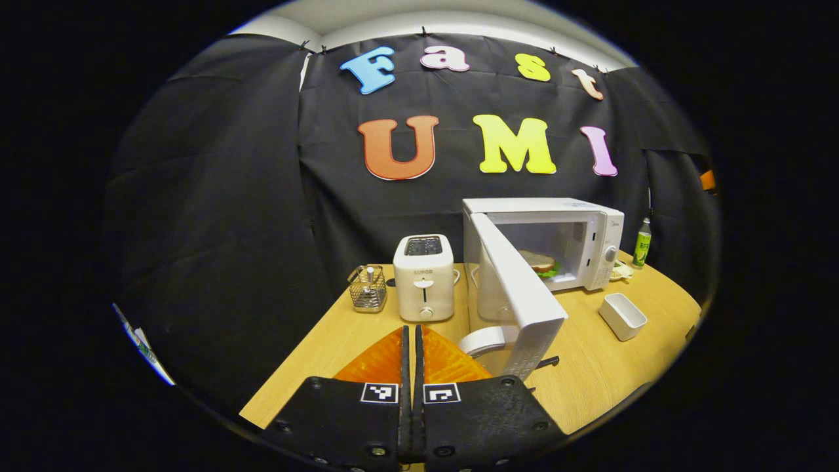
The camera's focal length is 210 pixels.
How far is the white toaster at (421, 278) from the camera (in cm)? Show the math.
True span ≈ 12.4 cm
Edges: (394, 281), (457, 275)
Apparent span = √((457 − 394)² + (281 − 275)²) = 63 px
Distance from the camera = focal length × true span / apparent span = 210 × 12.4 / 63 = 41.3 cm
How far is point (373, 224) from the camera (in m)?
0.787
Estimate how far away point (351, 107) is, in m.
0.681
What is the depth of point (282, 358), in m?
0.588
